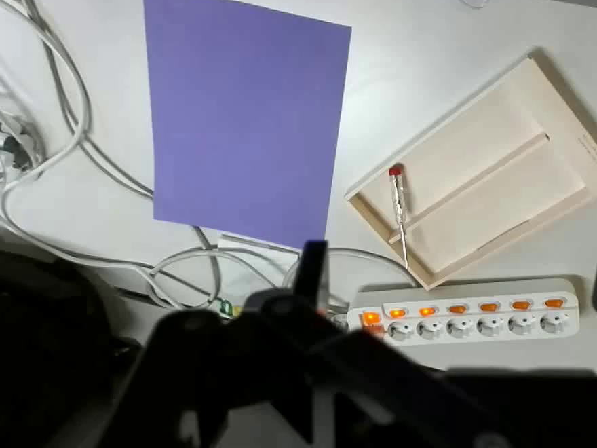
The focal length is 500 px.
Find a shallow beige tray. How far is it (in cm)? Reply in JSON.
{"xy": [565, 129], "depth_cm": 55.7}
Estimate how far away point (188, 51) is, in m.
0.623
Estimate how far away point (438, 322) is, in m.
0.717
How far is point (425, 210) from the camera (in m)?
0.666
